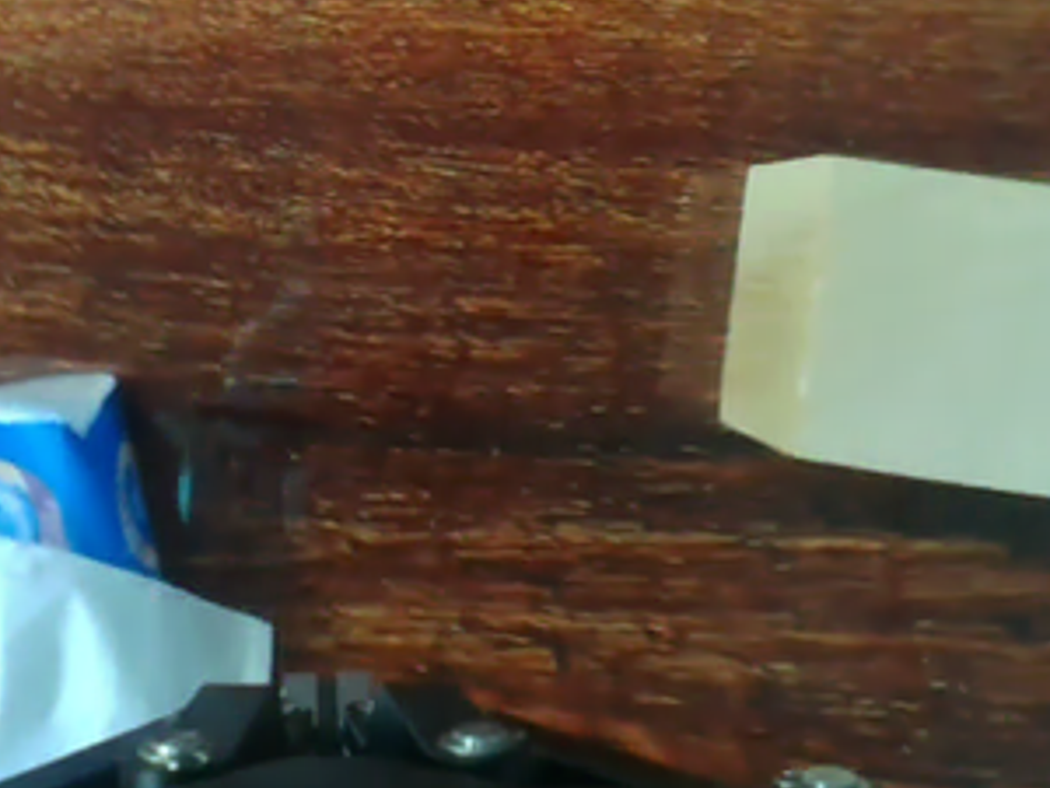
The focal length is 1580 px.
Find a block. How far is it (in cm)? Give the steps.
Pixel: (925, 278)
Edge pixels: (902, 475), (940, 173)
Span in the image = sqrt((940 - 902)^2 + (475 - 173)^2) = 304 px
Physical span: about 5.9 cm
Depth = focal length * physical span / span in the image = 1580 * 5.9 / 304 = 30.7 cm
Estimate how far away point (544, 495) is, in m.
0.364
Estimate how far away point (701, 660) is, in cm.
36.6
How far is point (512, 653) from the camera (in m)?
0.365
